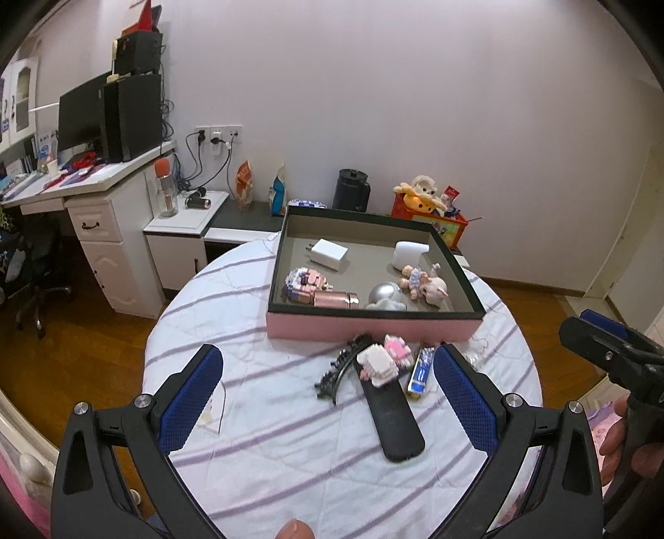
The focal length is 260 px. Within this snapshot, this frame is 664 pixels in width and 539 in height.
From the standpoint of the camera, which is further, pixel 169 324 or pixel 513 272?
pixel 513 272

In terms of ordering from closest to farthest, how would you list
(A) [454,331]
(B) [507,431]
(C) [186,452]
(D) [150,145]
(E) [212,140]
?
(B) [507,431]
(C) [186,452]
(A) [454,331]
(D) [150,145]
(E) [212,140]

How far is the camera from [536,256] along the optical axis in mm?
1502

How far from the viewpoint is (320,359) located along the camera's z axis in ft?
0.94

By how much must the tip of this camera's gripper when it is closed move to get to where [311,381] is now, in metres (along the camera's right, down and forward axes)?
(-0.015, 0.084, 0.131)

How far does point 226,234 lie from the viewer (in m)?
1.00

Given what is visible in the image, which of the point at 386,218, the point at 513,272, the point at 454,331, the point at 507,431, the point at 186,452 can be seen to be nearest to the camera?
the point at 507,431

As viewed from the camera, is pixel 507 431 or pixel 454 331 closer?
pixel 507 431

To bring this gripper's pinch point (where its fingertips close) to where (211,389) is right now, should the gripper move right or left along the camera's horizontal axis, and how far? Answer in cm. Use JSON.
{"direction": "left", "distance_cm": 4.9}

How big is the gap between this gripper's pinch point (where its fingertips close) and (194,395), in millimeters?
72

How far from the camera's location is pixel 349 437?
21.7cm

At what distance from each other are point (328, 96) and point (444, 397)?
45.95 inches

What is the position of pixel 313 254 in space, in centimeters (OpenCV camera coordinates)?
(-2.0, -2.9, 40.8)

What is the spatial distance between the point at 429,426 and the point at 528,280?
2.15 m

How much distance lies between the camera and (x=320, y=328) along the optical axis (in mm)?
289

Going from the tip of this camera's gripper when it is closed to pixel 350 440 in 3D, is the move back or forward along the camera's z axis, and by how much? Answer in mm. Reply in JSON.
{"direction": "forward", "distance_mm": 83}

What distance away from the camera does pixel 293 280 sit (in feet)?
1.12

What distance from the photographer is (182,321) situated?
0.947ft

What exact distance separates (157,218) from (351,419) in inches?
45.27

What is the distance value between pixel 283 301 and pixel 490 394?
298mm

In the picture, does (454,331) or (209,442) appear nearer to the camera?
(209,442)

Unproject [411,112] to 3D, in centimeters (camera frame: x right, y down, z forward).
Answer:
(39.9, -74.8, 97.8)

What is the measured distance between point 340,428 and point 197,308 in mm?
231

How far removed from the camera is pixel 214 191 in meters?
1.21

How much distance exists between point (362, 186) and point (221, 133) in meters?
0.72

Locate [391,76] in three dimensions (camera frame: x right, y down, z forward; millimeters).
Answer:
(293, -881, 869)

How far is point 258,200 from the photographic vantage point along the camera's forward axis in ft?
4.12
